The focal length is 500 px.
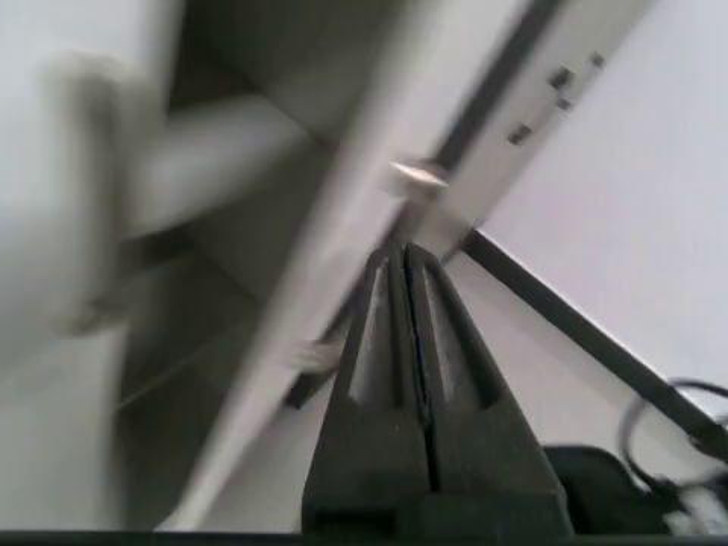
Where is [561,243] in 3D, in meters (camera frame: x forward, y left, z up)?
(1.350, -0.539, 0.081)

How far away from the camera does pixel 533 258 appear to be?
1.41 m

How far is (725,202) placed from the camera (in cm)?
112.0

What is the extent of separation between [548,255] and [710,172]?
424 millimetres

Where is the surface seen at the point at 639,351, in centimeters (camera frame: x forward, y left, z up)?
(138.6, -77.5, -22.0)

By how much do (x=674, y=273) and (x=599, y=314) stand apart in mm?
223

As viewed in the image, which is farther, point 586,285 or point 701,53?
point 586,285

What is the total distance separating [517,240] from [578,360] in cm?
40.3

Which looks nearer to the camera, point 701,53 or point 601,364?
point 701,53

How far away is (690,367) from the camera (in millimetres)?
1336

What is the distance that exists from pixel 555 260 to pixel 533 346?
0.830 ft

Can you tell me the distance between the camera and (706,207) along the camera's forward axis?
1142 millimetres

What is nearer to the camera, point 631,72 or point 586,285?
point 631,72

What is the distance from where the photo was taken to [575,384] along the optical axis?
4.456 feet

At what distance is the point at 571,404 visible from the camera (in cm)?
129.6

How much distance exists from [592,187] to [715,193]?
0.26m

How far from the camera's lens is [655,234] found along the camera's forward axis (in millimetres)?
1223

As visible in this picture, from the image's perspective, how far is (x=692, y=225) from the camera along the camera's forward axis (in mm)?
1174

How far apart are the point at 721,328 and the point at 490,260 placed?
23.94 inches

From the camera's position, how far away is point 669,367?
4.485ft

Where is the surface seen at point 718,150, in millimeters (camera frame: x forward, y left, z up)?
(1080, -777, 268)
